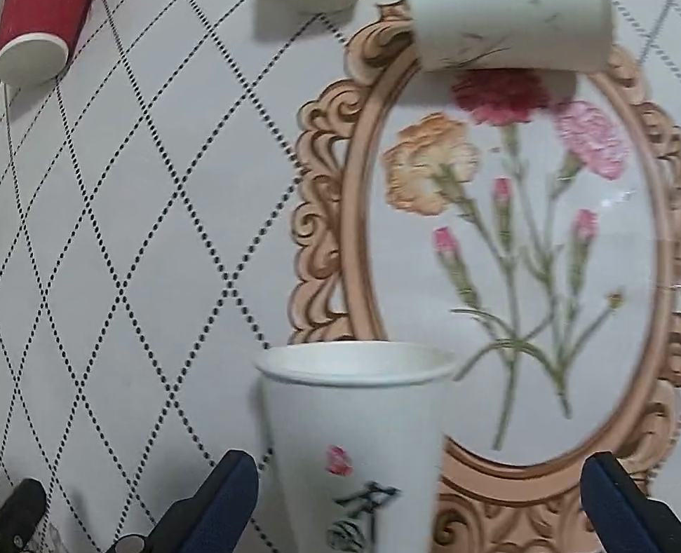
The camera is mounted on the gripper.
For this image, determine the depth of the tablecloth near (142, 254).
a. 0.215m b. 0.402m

a. 0.215m

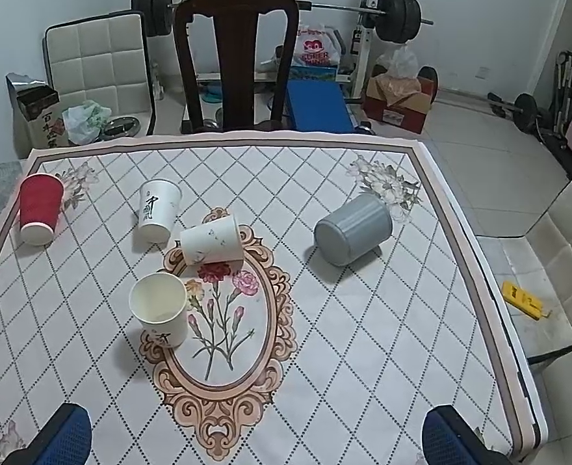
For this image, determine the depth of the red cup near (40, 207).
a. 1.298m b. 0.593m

b. 0.593m

